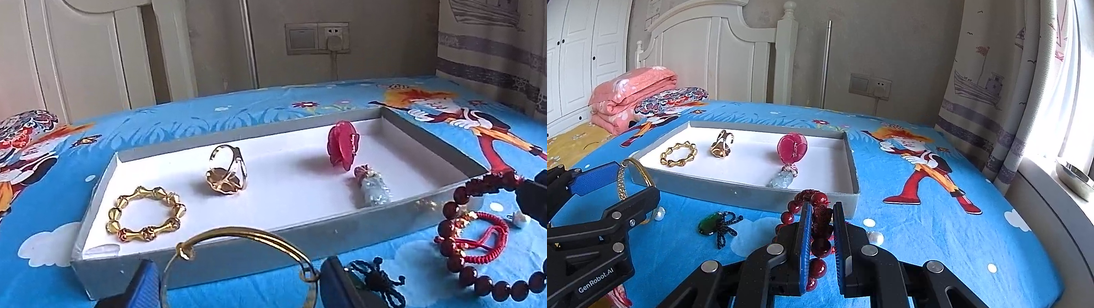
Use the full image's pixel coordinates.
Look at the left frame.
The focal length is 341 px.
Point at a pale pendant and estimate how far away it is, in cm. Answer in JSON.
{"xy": [373, 188], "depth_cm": 24.2}
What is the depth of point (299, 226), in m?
0.187
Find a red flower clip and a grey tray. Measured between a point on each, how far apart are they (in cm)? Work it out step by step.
Red flower clip: at (341, 145), depth ~ 27.6 cm
Grey tray: at (205, 264), depth ~ 19.0 cm
Gap in the image plane ~ 13.0 cm
Depth gap = 27.6 - 19.0 = 8.6 cm
Distance = sqrt(gap in the image plane**2 + depth gap**2) = sqrt(13.0**2 + 8.6**2) = 15.6 cm
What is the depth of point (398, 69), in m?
0.861
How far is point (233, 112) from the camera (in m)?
0.495
